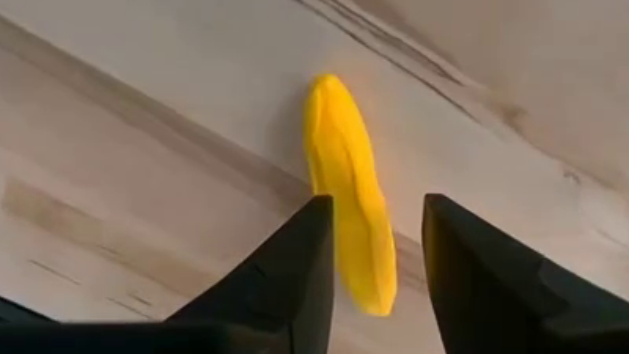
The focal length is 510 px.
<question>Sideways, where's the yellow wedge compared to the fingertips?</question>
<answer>Around 0.008 m to the left.</answer>
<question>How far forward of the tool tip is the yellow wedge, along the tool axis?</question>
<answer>Estimated 0.009 m.</answer>
